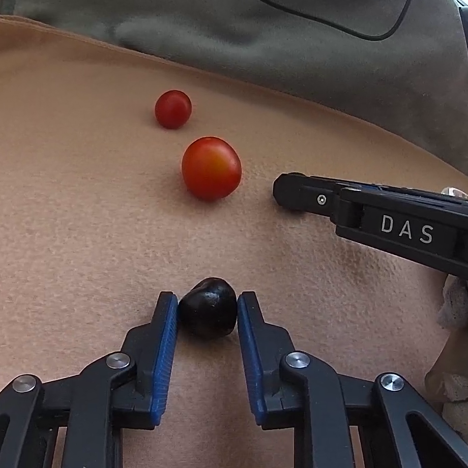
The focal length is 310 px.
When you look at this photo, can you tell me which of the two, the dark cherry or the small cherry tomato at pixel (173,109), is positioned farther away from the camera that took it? small cherry tomato
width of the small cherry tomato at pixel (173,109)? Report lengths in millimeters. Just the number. 24
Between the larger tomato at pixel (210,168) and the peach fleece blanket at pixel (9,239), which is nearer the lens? peach fleece blanket
